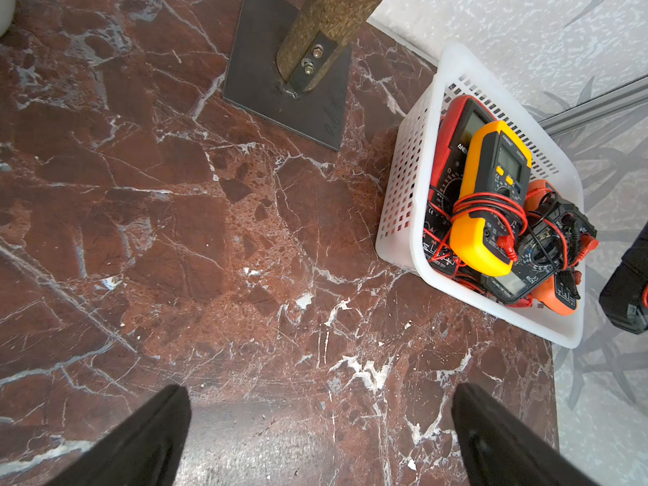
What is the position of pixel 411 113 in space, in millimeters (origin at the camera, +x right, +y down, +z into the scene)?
(114, -158, 363)

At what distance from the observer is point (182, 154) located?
254 mm

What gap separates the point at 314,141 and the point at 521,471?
0.315 meters

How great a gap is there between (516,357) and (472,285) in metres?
0.273

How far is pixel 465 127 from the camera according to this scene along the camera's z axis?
0.995 feet

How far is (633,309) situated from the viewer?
28.1 centimetres

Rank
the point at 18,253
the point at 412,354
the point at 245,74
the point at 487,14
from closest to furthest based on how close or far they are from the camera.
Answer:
1. the point at 18,253
2. the point at 245,74
3. the point at 412,354
4. the point at 487,14

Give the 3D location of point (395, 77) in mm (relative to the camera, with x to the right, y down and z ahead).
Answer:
(106, -231, 413)

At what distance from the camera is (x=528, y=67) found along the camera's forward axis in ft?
1.697

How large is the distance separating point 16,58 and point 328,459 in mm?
429

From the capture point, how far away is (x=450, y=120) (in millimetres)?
307

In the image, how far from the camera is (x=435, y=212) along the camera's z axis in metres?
0.297

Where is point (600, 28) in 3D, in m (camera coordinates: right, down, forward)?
(0.437, -0.319, 0.443)

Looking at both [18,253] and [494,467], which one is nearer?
[494,467]

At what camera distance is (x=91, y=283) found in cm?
21.1

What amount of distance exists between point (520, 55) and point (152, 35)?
1.883ft

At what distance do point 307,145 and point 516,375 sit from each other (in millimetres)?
511

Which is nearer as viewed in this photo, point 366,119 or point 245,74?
point 245,74

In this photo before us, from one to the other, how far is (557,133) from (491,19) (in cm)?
37.5

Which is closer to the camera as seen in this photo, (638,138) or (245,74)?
(245,74)

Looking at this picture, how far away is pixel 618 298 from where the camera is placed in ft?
0.951

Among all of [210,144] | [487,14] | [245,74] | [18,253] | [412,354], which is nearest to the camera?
[18,253]

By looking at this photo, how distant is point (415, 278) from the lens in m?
0.391
